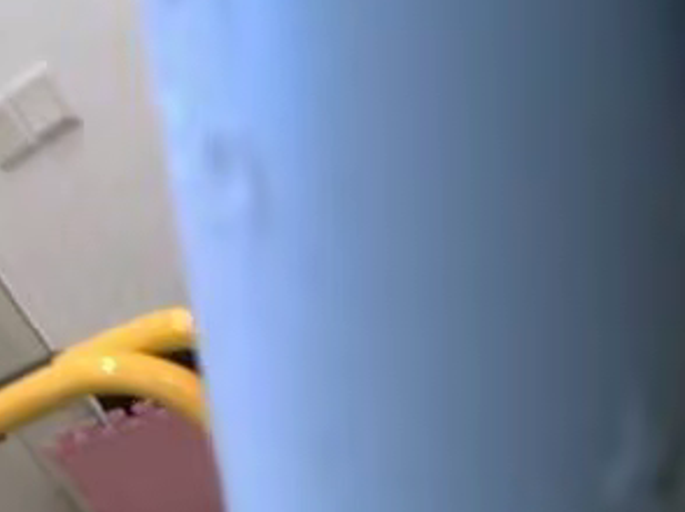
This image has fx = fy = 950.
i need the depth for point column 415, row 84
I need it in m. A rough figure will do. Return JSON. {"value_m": 0.04}
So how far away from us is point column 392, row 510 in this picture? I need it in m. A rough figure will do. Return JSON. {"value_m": 0.06}
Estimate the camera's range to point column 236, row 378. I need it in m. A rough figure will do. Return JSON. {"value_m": 0.06}
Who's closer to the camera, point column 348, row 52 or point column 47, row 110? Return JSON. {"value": "point column 348, row 52"}
